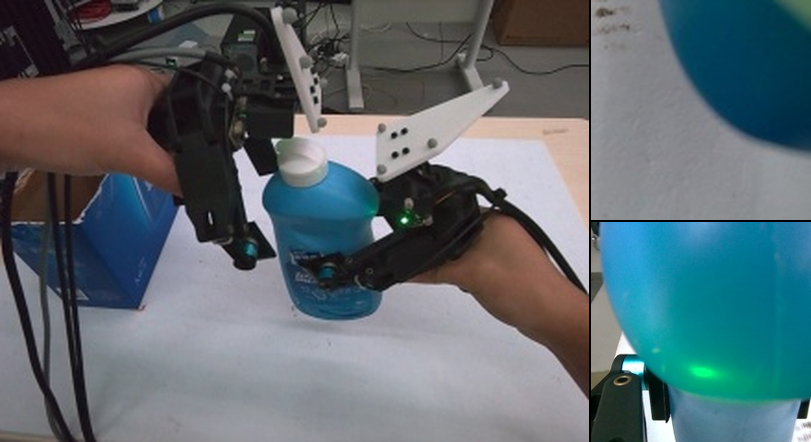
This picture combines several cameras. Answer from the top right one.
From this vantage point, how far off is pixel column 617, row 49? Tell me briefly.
Somewhere near 28.9 cm.
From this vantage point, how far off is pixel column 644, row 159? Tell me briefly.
Somewhere near 29.5 cm.
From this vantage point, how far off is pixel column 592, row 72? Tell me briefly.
Somewhere near 29.3 cm.
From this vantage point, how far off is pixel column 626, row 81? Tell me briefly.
Somewhere near 29.1 cm.
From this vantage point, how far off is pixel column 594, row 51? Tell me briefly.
Somewhere near 29.1 cm.
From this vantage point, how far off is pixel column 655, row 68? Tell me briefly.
Somewhere near 28.8 cm.
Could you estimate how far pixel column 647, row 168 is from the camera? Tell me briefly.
29.6 cm from the camera.
